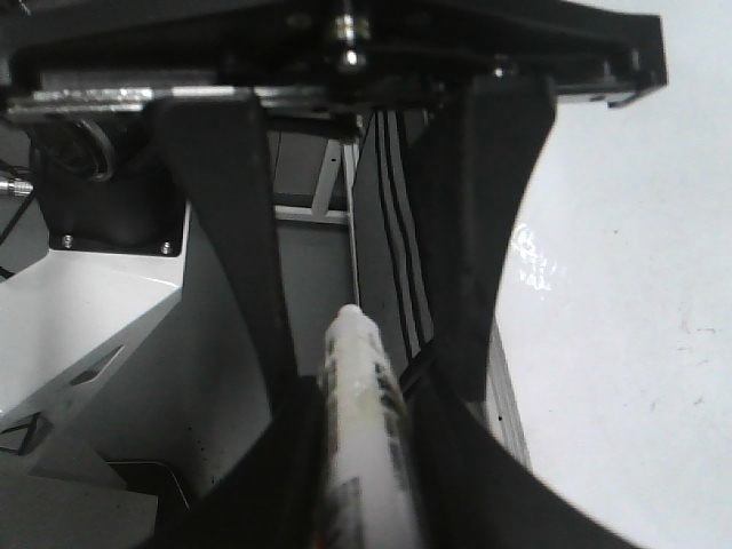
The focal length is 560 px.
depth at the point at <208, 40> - 109 millimeters
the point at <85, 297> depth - 421 millimeters
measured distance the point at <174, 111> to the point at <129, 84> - 11 millimeters
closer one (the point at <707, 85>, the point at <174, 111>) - The point at <174, 111>
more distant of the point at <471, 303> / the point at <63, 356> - The point at <63, 356>
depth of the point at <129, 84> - 114 millimeters
